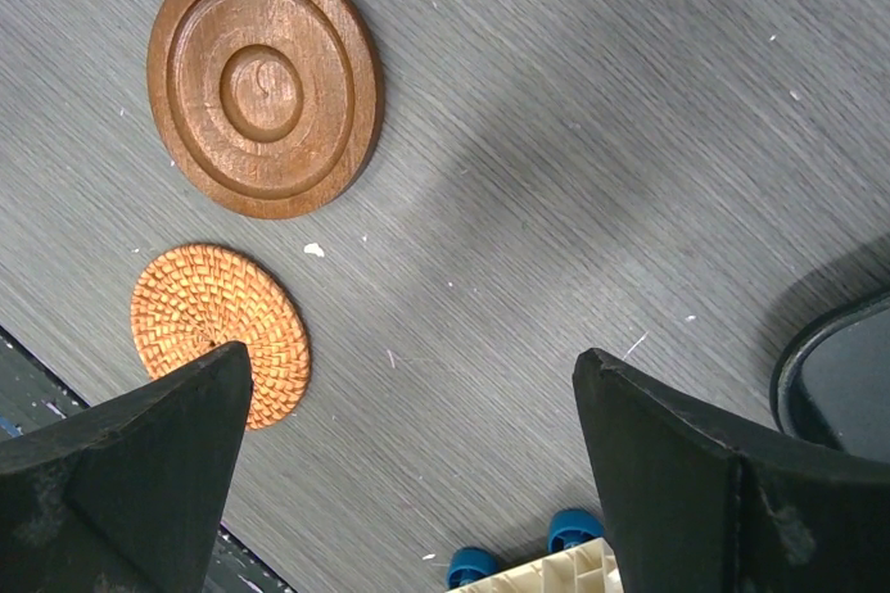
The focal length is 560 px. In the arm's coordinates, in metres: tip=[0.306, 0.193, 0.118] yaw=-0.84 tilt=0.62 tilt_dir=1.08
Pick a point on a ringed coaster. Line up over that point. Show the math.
Ringed coaster: pixel (260, 66)
Spot straight below the gripper: (471, 264)
Error right in the picture: about -0.093 m
Error up in the picture: about 0.085 m
Picture right, in the arm's axes = (cos(yaw), sin(yaw)) = (cos(-0.84), sin(-0.84)) = (0.667, -0.745)
Picture up, in the arm's axes = (-sin(yaw), cos(yaw)) = (0.745, 0.667)
Move = error right * picture right + error up * picture up = -0.093 * (0.667, -0.745) + 0.085 * (0.745, 0.667) = (0.001, 0.126) m
Goal = tip + move = (0.306, 0.193) + (0.001, 0.126) = (0.307, 0.319) m
Distance to move = sqrt(0.001^2 + 0.126^2) = 0.126 m
Lined up before the move (within 0.02 m)? 0.126 >= 0.02, so no
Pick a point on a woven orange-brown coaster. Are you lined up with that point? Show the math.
Woven orange-brown coaster: pixel (207, 300)
Spot straight below the gripper: (471, 264)
Error right in the picture: about -0.139 m
Error up in the picture: about -0.027 m
Picture right, in the arm's axes = (cos(yaw), sin(yaw)) = (cos(-0.84), sin(-0.84)) = (0.667, -0.745)
Picture up, in the arm's axes = (-sin(yaw), cos(yaw)) = (0.745, 0.667)
Move = error right * picture right + error up * picture up = -0.139 * (0.667, -0.745) + (-0.027) * (0.745, 0.667) = (-0.113, 0.086) m
Goal = tip + move = (0.306, 0.193) + (-0.113, 0.086) = (0.193, 0.279) m
Distance to move = sqrt((-0.113)^2 + 0.086^2) = 0.142 m
Lined up (within 0.02 m)? 0.142 >= 0.02, so no
